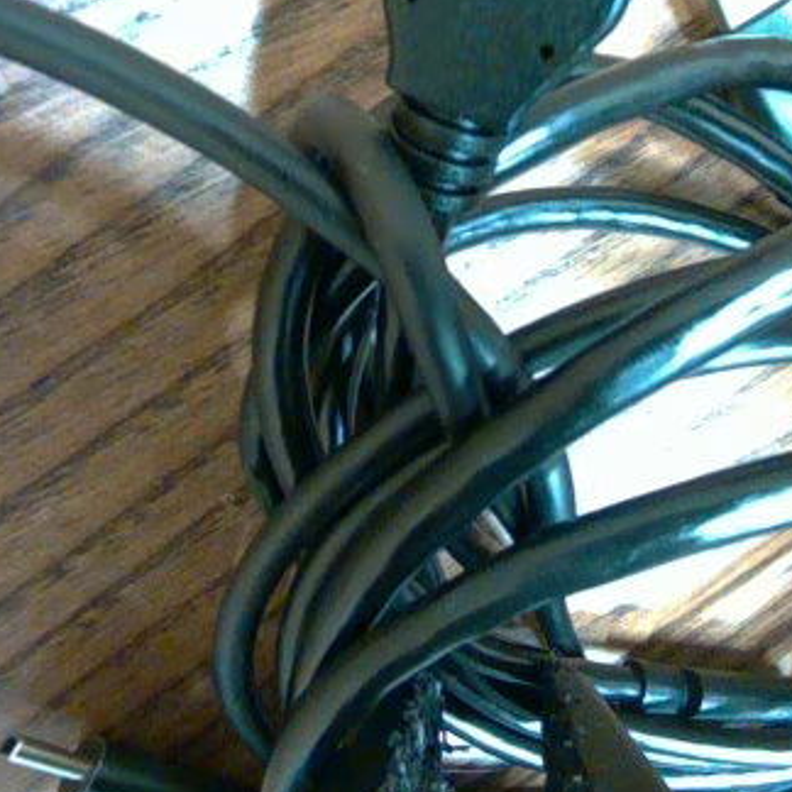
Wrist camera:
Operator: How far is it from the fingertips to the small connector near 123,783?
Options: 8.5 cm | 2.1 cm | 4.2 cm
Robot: 4.2 cm
